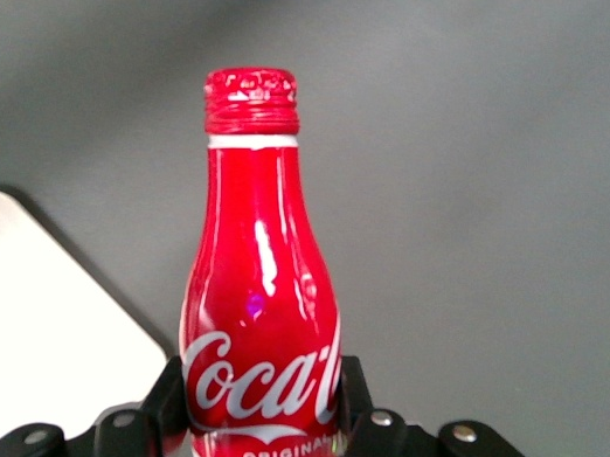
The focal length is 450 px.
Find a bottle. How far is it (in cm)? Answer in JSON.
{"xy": [260, 319], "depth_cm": 12.5}
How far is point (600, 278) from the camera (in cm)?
50.0
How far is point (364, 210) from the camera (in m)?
0.47
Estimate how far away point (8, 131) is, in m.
0.42
